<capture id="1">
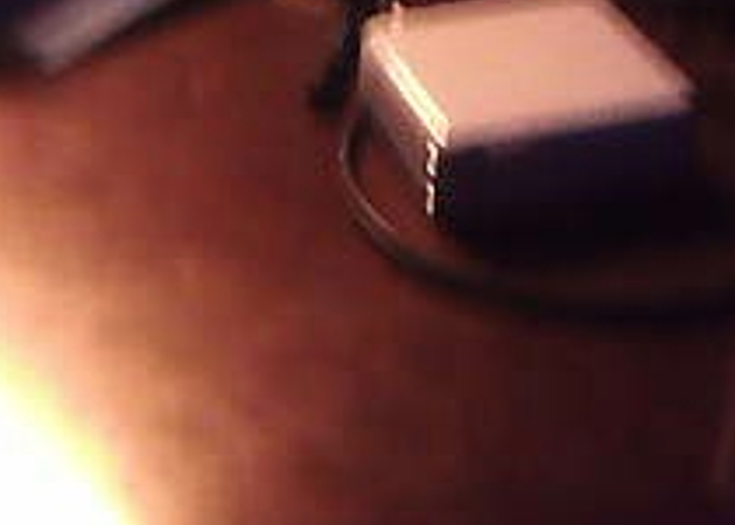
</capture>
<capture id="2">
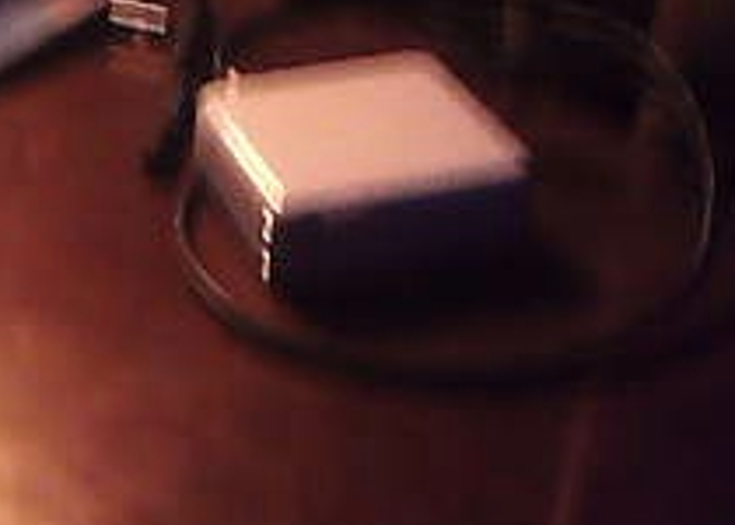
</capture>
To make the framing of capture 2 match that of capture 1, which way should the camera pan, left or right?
left
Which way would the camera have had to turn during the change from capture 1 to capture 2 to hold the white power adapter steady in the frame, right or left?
left
